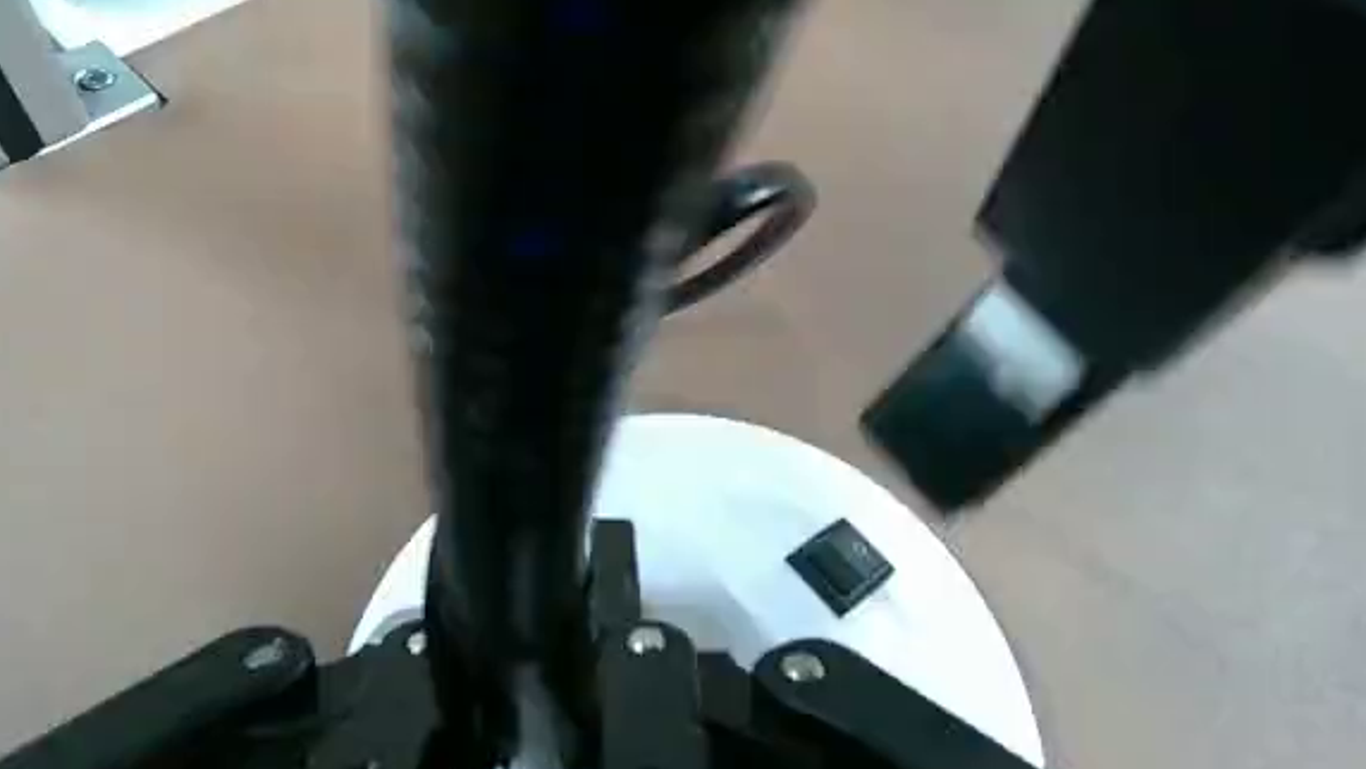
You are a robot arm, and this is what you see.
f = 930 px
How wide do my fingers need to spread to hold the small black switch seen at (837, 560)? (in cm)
The span of the small black switch seen at (837, 560) from edge to edge is 1.6 cm.
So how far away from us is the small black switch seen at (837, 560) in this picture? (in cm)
The distance from the camera to the small black switch seen at (837, 560) is 20.1 cm.
